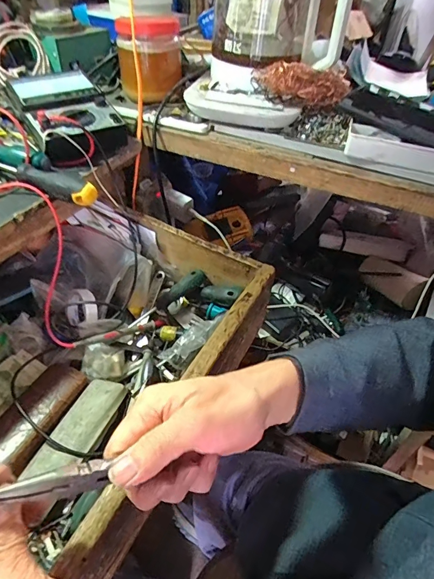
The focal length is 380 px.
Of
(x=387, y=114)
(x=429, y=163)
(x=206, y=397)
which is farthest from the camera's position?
(x=387, y=114)

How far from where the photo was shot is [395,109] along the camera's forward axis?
0.55m

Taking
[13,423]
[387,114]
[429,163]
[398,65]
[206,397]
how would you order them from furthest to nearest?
[398,65] > [387,114] > [429,163] > [13,423] > [206,397]

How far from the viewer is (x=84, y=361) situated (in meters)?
0.47

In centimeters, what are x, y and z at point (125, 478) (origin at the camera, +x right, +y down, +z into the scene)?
(-5.6, 11.6, 23.4)

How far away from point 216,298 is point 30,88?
38.4cm

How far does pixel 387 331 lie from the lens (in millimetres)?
369

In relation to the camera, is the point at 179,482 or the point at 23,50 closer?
the point at 179,482

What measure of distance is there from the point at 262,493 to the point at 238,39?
61.1cm

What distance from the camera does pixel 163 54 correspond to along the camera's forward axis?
0.57m

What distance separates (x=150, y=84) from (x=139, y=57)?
0.06 metres

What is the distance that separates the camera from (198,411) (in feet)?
0.82

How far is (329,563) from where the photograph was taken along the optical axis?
0.38 m

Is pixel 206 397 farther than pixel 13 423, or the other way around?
pixel 13 423

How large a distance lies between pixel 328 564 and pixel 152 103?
0.62m

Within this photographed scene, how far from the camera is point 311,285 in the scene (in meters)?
0.78

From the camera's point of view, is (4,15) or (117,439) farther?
(4,15)

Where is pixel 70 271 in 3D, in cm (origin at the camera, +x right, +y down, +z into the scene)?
(-20.4, -2.5, 52.8)

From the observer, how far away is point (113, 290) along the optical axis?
0.50 meters

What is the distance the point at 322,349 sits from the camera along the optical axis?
0.33 meters

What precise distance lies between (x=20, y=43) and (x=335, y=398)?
0.70 metres

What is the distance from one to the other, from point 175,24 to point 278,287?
50.8cm

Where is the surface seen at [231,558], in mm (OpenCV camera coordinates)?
(18, 333, 471)
